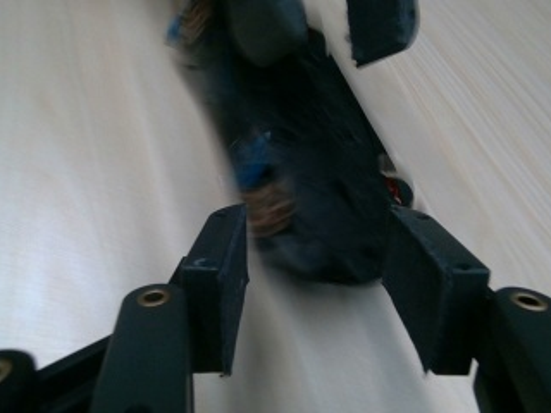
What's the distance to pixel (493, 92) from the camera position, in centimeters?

About 25.4 cm

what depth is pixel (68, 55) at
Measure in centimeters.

About 18.1 cm

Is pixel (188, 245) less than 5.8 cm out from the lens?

No

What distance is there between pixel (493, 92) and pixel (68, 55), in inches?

About 10.3 in

